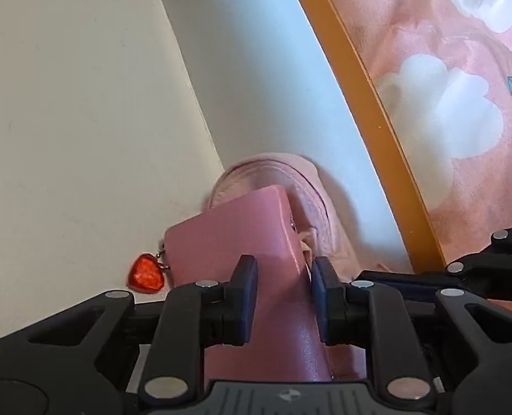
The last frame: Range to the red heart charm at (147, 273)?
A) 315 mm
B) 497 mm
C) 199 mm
C) 199 mm
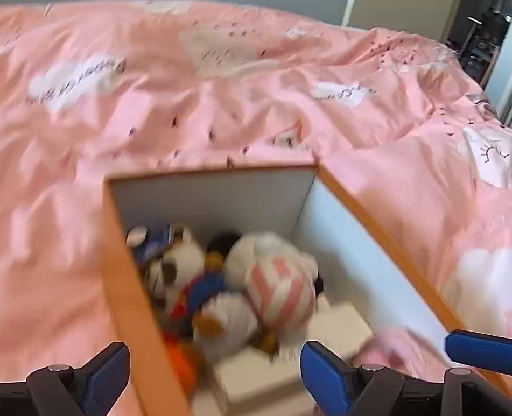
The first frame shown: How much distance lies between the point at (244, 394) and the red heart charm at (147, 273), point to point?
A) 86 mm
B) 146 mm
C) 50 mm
B) 146 mm
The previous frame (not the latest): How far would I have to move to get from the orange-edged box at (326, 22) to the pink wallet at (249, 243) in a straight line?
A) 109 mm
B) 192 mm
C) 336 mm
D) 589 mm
A) 109 mm
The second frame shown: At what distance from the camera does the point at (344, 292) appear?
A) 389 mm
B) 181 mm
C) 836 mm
A) 389 mm
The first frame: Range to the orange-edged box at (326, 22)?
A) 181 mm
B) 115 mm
A) 181 mm
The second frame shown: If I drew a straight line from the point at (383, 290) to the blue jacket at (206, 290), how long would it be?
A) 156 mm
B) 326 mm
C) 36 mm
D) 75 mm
A) 156 mm
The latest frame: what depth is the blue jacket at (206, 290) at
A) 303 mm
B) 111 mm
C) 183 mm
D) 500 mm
A) 303 mm
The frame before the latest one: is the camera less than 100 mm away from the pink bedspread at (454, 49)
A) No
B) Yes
A) No
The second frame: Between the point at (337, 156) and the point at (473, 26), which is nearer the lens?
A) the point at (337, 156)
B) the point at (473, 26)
A) the point at (337, 156)
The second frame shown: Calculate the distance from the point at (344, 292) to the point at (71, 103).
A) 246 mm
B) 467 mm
B) 467 mm
